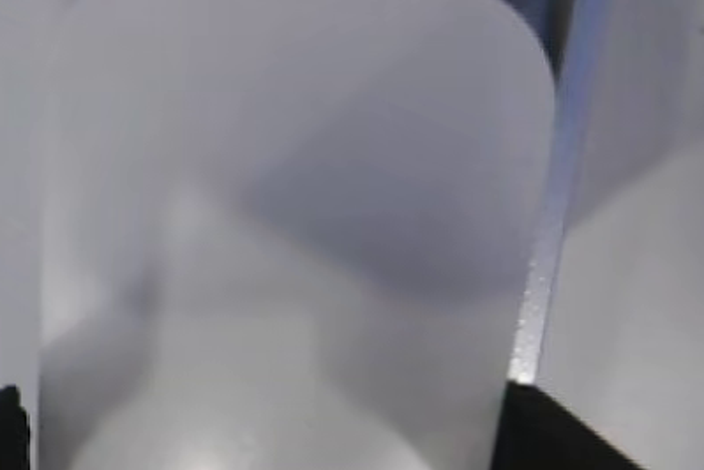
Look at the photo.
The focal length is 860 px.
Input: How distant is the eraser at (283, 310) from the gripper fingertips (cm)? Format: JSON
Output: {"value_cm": 2.6}
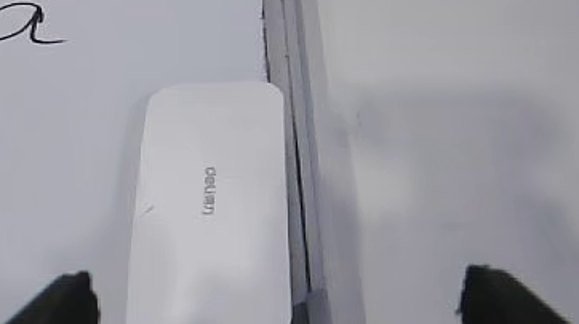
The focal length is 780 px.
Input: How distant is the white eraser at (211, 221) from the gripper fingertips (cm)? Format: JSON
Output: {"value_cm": 19.5}
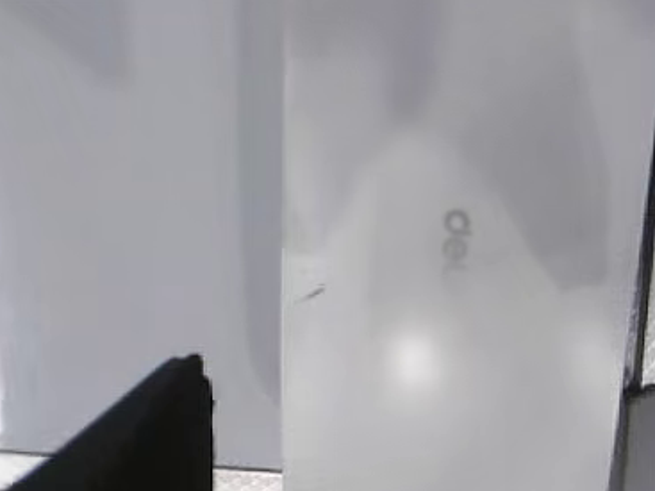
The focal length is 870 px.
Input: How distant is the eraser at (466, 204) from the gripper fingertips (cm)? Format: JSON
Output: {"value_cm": 4.7}
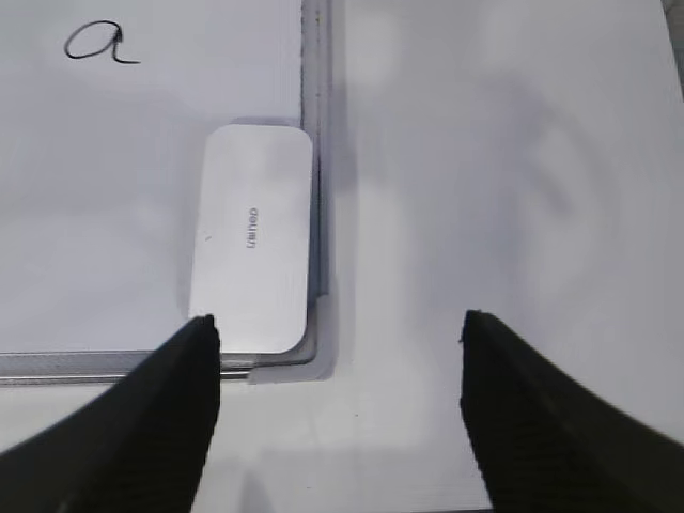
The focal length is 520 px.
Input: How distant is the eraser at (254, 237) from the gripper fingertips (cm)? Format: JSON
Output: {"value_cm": 18.0}
